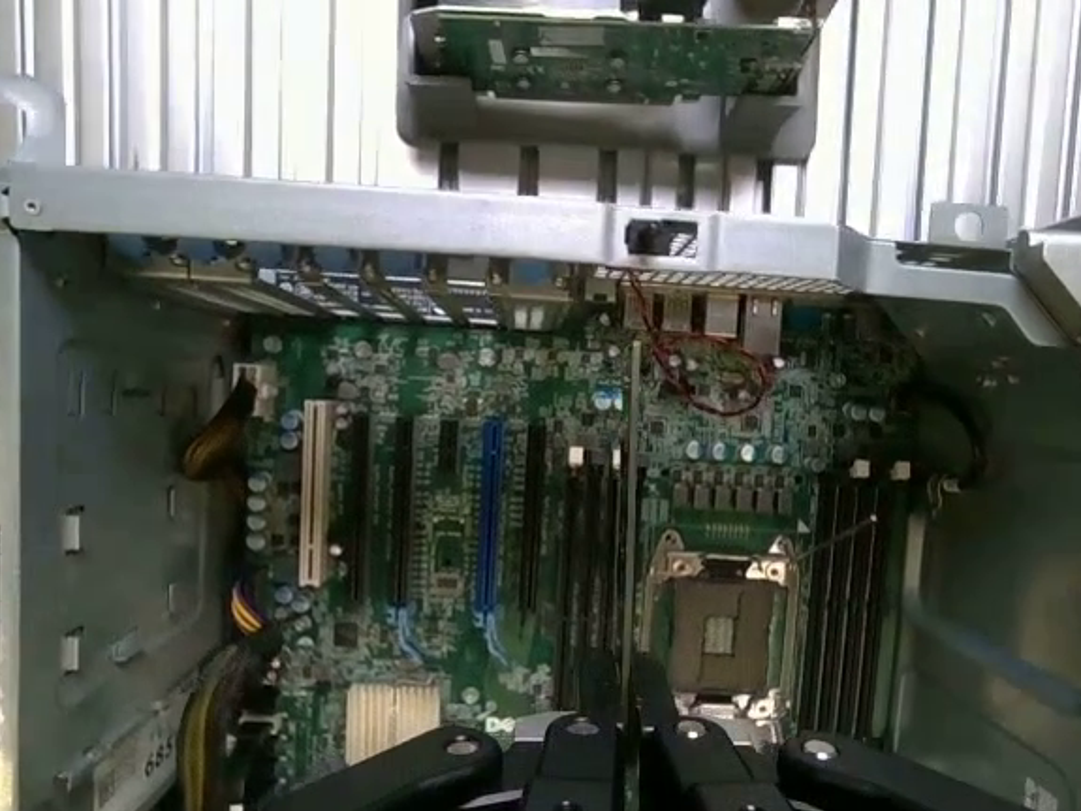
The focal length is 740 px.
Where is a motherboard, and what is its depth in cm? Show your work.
Position in the image: (482, 507)
Endpoints: (244, 555), (815, 535)
Apparent span = √((815 − 244)² + (555 − 535)²) = 571 px
Real span ≈ 27.9 cm
Distance from the camera = focal length × real span / apparent span = 740 × 27.9 / 571 = 36.2 cm
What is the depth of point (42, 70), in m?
0.348
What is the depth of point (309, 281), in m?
0.247
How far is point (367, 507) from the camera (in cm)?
35.5
